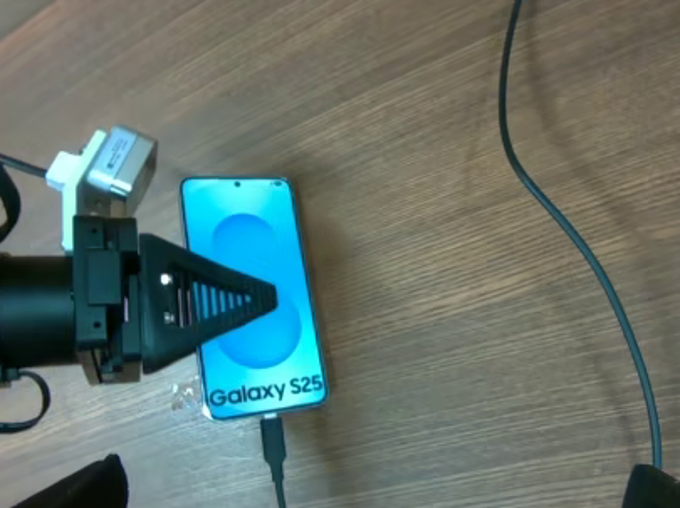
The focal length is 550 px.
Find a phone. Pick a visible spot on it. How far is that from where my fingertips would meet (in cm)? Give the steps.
Where the fingertips would meet: at (372, 490), depth ≈ 9.5 cm
Phone: at (262, 361), depth ≈ 30.5 cm
Ahead = object depth − fingertip depth = 30.5 − 9.5 = 21.0 cm
Right of the fingertips ≈ -6.2 cm
Down from the fingertips ≈ 0.5 cm
Distance = √(ahead² + right² + down²) = √(21.0² + (-6.2)² + 0.5²) = 21.9 cm
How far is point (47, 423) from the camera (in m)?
0.413
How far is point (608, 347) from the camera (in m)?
0.268
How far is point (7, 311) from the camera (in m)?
0.246
